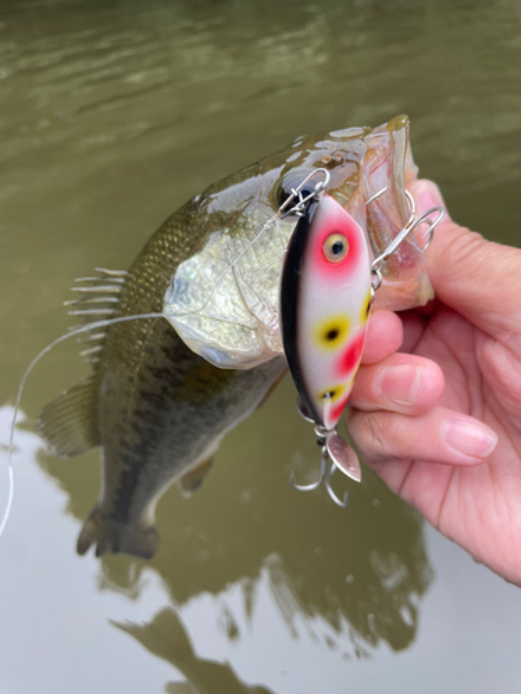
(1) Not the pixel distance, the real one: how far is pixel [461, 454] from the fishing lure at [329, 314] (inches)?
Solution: 4.0
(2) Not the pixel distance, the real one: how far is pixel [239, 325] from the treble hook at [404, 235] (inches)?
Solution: 2.6
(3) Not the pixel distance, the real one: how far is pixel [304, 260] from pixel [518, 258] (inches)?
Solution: 4.3
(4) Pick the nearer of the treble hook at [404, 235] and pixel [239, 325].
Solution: treble hook at [404, 235]
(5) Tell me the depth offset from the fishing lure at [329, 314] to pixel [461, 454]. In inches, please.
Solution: 2.6
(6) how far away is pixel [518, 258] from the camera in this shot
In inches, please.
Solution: 9.7
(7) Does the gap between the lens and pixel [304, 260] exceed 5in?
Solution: yes
